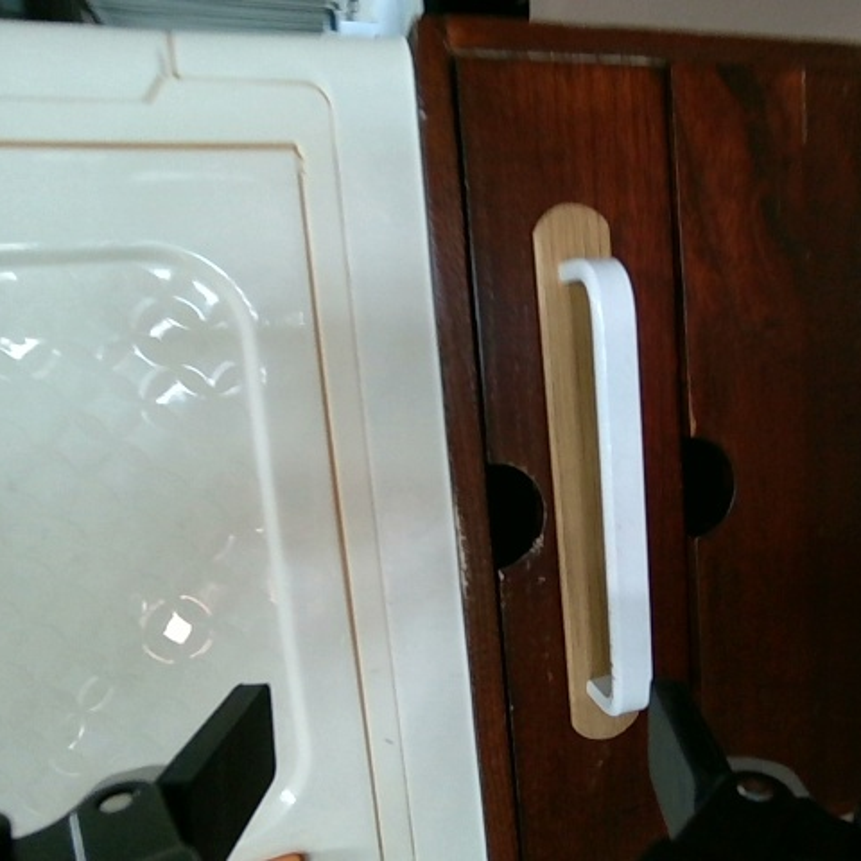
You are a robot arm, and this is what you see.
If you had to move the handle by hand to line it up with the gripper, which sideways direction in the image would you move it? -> Left
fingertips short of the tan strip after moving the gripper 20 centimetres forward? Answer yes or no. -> No
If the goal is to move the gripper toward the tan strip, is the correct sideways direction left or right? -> Right
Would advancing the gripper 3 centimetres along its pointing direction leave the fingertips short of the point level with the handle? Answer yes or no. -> Yes
